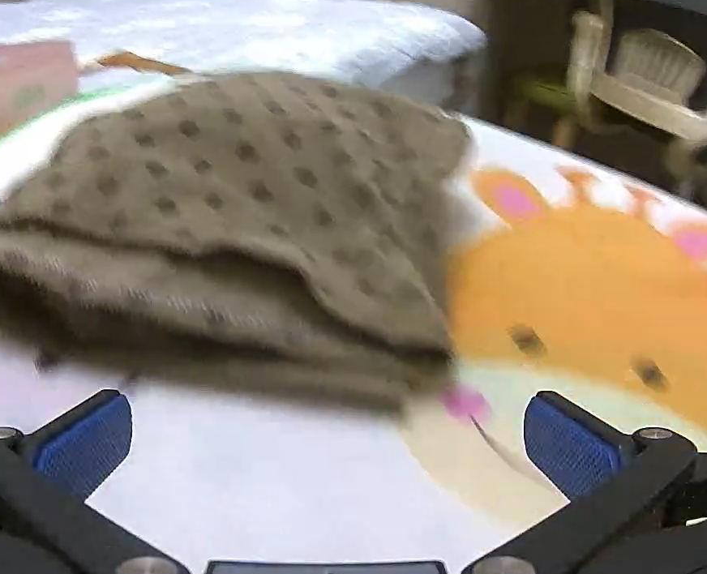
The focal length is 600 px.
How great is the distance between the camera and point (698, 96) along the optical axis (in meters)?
0.986

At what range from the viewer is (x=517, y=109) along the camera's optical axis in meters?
1.647

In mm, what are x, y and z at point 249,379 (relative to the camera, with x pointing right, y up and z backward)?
(-40, -36, -229)

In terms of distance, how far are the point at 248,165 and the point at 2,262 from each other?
0.122m

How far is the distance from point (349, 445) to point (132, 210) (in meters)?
0.132

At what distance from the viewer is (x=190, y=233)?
0.240 m

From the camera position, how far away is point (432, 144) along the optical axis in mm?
314

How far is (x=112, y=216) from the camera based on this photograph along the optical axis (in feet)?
0.795

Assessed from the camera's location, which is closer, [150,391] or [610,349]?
[150,391]

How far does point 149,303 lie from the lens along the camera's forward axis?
221mm

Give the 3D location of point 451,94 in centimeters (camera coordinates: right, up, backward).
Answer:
(21.6, 41.8, -126.7)

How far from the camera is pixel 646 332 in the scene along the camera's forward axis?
0.275 m

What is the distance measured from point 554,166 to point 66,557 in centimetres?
41.9

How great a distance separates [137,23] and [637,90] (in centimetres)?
98.1

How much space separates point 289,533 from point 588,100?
1.196 meters

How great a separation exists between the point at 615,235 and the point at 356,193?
170 mm

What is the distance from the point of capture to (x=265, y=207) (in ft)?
0.878

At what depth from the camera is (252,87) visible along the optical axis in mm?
319

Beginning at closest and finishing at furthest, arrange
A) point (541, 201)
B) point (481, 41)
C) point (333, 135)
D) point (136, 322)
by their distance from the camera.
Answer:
point (136, 322)
point (333, 135)
point (541, 201)
point (481, 41)

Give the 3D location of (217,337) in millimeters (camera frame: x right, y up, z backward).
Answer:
(-50, -19, -221)

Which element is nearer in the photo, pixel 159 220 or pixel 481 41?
pixel 159 220

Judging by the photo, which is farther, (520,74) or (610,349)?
(520,74)

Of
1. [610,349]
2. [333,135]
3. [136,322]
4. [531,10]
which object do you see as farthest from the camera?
[531,10]
